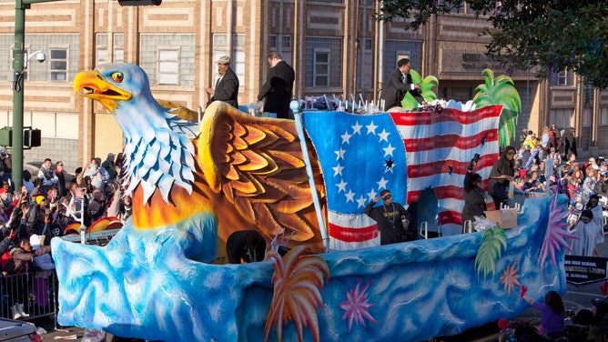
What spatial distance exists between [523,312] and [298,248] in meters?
6.40

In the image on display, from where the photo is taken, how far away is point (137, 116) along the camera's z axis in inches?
466

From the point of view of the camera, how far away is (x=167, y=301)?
11.3 meters

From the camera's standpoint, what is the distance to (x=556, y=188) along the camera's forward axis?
1742 centimetres

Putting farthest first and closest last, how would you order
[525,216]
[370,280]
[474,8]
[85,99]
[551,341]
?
[85,99], [474,8], [525,216], [370,280], [551,341]

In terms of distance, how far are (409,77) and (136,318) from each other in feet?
19.7

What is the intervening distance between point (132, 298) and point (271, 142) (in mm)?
2445

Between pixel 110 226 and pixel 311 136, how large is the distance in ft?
10.6

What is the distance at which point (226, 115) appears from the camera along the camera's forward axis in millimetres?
11867

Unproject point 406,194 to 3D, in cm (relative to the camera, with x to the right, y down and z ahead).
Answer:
(135, 31, 1376)

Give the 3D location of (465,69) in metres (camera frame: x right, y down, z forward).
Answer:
(6.25, -3.93, 40.25)

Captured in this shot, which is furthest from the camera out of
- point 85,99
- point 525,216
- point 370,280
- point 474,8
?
point 85,99

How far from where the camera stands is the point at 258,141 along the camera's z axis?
12195 mm

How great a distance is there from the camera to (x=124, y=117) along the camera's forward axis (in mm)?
11875

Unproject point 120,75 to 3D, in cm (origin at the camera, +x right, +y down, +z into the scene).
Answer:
(-207, -107, 1175)

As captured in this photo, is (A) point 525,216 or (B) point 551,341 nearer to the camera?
(B) point 551,341

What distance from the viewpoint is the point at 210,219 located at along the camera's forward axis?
11805 mm

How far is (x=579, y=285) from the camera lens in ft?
58.1

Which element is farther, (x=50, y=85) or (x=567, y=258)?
(x=50, y=85)

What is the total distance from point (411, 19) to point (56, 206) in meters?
21.6

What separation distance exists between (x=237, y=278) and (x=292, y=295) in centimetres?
87

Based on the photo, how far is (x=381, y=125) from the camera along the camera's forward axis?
13305 mm

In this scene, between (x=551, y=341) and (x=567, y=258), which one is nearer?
(x=551, y=341)
